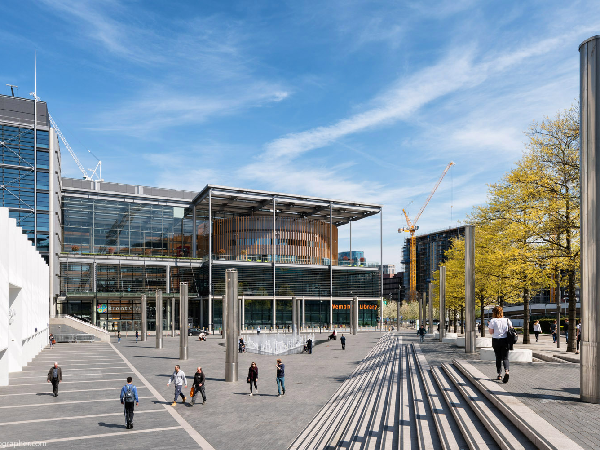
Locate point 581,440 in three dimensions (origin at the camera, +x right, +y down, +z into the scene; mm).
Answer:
(3950, 3020, 6719)

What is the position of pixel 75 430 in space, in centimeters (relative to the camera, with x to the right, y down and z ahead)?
(-633, 579, 1351)

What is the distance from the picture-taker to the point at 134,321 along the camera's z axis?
68287 mm

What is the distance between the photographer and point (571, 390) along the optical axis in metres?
10.6

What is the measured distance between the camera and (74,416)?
15133 mm

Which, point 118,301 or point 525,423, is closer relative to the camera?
point 525,423

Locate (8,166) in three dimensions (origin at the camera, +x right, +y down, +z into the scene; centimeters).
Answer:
(-3403, -678, 5584)

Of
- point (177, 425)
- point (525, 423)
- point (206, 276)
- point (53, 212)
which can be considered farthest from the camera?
point (206, 276)

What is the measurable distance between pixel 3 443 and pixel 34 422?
2334mm

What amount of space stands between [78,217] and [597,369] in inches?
2877

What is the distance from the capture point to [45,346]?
149 ft

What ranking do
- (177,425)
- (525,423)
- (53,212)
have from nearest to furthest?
(525,423) < (177,425) < (53,212)

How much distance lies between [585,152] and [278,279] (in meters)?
65.2

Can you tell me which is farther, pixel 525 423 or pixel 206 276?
pixel 206 276

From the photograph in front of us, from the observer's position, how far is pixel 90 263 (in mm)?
66782

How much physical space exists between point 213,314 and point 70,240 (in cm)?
2393

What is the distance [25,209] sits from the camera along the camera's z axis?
186ft

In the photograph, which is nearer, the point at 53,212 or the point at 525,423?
the point at 525,423

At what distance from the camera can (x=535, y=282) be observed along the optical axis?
29.2 metres

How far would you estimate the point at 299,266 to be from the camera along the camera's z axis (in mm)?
74749

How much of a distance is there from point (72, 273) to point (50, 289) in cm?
870

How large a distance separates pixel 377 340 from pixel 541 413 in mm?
45011

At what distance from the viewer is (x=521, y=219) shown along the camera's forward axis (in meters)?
26.0
